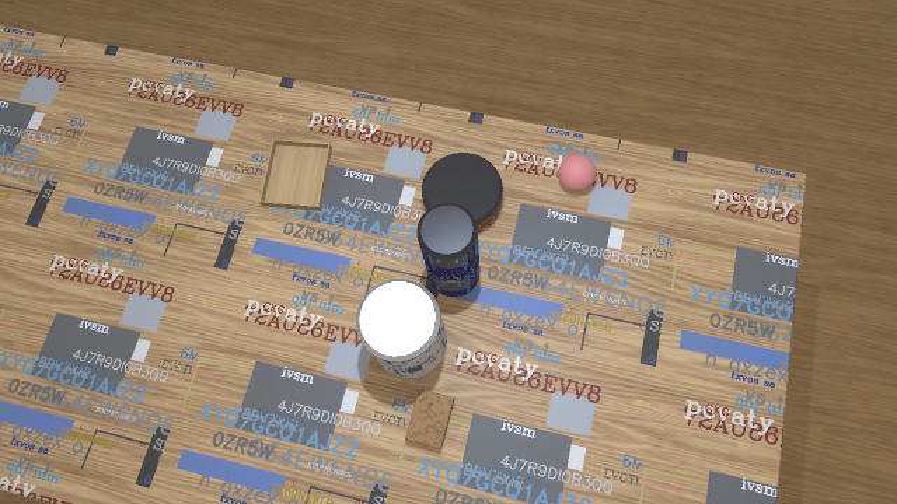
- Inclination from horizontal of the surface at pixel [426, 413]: 0 deg
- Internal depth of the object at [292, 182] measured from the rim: 1.0 centimeters
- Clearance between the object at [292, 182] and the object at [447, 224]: 13.7 centimeters
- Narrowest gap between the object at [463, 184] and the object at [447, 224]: 1.4 centimeters
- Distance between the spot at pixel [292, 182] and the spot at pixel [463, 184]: 19.5 centimeters
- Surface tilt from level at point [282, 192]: 0 deg
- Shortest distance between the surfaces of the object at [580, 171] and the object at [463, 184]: 6.1 centimeters
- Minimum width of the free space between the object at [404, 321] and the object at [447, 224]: 2.1 centimeters
